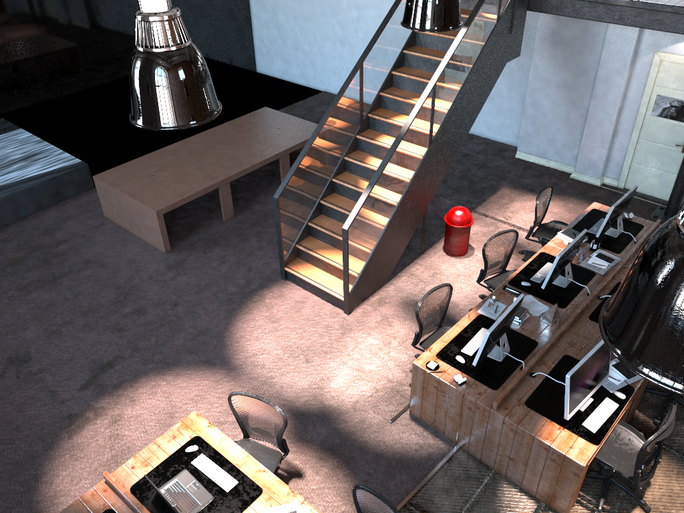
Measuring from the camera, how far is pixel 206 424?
5196 mm

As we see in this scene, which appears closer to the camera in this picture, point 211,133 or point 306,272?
point 306,272

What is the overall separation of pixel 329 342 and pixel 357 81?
340cm

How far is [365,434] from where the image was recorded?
596 cm

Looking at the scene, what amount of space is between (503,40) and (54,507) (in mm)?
7515

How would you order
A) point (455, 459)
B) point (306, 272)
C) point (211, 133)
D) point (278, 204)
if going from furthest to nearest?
1. point (211, 133)
2. point (306, 272)
3. point (278, 204)
4. point (455, 459)

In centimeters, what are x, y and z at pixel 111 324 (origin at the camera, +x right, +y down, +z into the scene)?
(-287, 85, 740)

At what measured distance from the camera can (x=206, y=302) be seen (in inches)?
304

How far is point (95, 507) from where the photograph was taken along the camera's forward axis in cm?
456

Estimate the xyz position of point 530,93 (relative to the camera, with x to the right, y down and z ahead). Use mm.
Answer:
(3264, -2835, 10284)

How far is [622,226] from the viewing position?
747 centimetres

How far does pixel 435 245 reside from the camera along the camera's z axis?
868 centimetres

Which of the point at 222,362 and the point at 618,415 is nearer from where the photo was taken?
the point at 618,415

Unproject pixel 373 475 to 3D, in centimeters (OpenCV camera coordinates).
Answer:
(29, 207, 558)

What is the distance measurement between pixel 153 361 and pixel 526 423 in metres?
4.17

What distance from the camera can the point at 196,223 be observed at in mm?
9294

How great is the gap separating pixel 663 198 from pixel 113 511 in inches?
357

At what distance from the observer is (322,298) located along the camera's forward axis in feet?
25.3

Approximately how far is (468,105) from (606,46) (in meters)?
2.83

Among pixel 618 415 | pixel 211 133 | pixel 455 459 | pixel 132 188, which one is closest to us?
pixel 618 415

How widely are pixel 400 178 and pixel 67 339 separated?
177 inches

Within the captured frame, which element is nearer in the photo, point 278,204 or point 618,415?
point 618,415

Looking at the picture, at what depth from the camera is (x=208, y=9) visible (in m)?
13.5
